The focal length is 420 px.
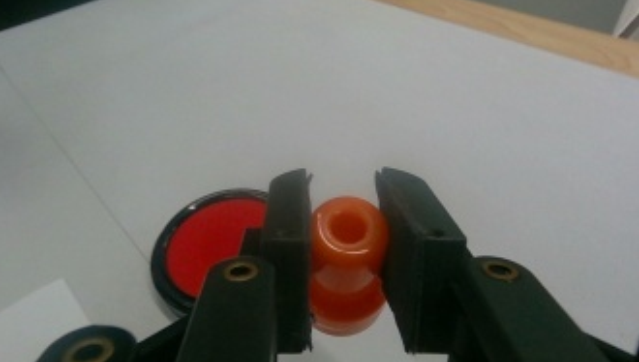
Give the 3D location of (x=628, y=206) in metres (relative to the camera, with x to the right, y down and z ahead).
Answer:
(0.145, 0.012, 0.201)

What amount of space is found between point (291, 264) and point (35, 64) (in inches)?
14.65

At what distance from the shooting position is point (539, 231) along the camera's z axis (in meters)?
0.19

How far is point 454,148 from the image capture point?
0.24 metres

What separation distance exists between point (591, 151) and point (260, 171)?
0.18m

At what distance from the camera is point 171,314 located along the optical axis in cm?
17.1

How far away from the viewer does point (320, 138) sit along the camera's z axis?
0.826 ft

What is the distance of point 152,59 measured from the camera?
0.34 m

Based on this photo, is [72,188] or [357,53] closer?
[72,188]

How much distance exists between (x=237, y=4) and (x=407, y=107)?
0.758 ft

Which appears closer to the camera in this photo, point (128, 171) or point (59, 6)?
point (128, 171)

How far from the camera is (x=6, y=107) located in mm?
298

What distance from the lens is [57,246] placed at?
0.20 meters

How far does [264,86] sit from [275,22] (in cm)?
10.6

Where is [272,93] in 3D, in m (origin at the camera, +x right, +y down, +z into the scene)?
(-0.033, -0.060, 0.291)

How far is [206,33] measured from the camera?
367mm

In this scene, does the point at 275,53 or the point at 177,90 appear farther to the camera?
the point at 275,53
